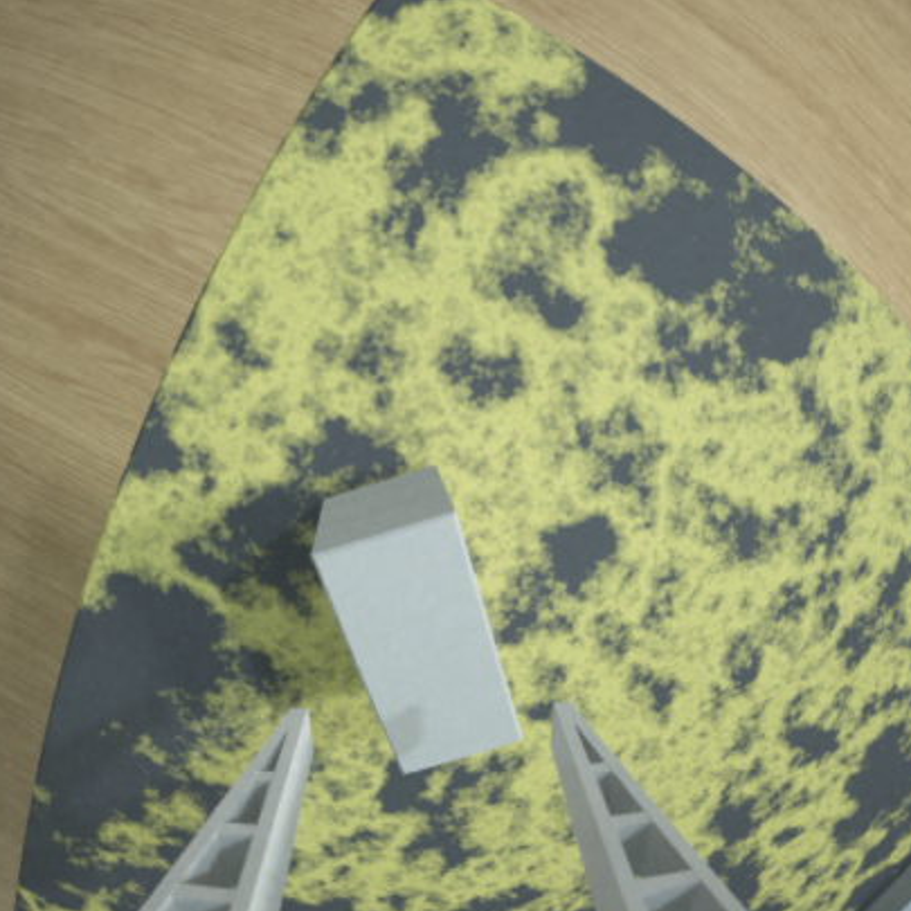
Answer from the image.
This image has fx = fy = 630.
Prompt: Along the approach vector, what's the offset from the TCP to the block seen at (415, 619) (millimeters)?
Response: 40

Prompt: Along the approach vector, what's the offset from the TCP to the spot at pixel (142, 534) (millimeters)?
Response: 89

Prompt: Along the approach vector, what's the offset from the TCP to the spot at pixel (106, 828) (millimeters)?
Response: 90

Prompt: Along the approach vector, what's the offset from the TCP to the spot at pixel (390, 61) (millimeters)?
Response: 91

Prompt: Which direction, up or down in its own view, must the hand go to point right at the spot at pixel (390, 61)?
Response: up

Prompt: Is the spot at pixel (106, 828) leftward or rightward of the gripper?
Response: left

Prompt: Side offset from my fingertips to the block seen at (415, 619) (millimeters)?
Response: left: 4

